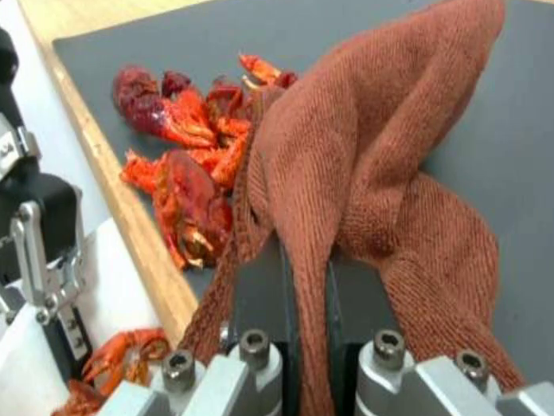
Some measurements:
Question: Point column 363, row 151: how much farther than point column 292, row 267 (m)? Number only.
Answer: 0.033

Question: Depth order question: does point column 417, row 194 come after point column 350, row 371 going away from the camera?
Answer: yes

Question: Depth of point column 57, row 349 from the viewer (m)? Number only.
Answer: 0.249

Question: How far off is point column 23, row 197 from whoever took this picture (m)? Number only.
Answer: 0.231

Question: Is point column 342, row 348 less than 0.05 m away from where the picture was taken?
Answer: no

